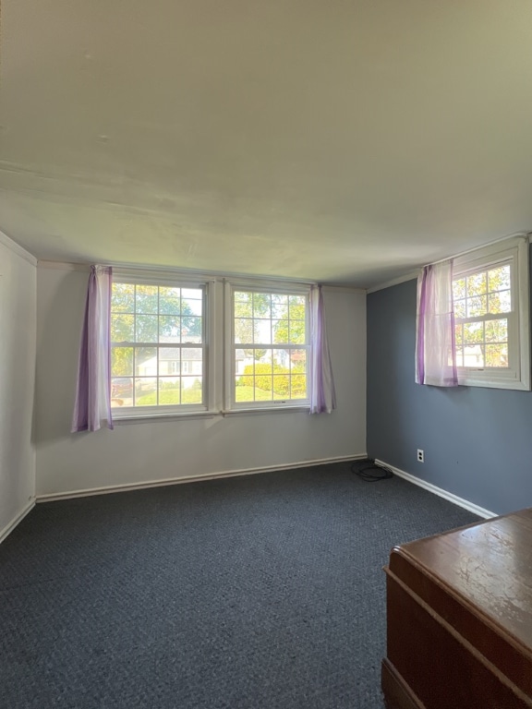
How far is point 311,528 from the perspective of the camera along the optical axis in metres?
2.39

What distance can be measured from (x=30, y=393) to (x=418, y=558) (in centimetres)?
315

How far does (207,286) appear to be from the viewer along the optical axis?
134 inches

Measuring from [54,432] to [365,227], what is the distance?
328 centimetres

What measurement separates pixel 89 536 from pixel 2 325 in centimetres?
172

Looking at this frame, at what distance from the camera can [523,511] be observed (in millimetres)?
1291

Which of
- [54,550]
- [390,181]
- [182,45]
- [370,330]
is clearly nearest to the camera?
[182,45]

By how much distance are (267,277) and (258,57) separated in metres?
2.60

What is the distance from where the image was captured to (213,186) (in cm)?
162

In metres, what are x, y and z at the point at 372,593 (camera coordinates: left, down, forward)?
(-0.61, 1.36, 1.72)

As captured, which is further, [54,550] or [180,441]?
[180,441]

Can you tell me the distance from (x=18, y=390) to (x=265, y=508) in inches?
91.8

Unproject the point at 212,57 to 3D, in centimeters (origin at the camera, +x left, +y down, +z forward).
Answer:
(16, -90, 92)

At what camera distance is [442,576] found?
92cm

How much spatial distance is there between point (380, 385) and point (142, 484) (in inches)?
115

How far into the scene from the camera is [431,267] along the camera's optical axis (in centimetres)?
297

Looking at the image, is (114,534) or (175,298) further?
(175,298)

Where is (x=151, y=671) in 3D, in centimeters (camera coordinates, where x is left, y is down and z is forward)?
(49, 136, 130)

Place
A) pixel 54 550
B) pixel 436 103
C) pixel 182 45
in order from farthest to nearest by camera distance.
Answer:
1. pixel 54 550
2. pixel 436 103
3. pixel 182 45

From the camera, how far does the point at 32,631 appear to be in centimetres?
150

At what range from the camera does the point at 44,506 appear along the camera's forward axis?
9.08 feet

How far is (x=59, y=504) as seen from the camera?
2.81 m
